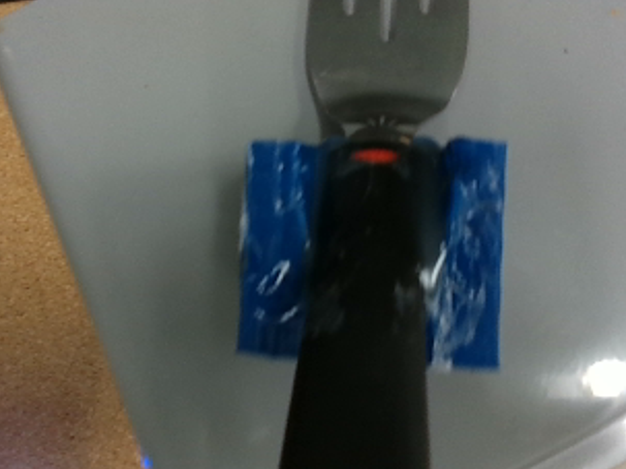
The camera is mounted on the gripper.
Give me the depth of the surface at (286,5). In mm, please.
about 178 mm

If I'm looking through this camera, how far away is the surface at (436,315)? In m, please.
about 0.114 m

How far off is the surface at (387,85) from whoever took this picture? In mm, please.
about 163 mm

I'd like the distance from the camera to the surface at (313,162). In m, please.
about 0.124 m

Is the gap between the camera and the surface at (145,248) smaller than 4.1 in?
no

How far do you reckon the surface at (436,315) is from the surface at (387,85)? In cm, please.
about 7.2 cm

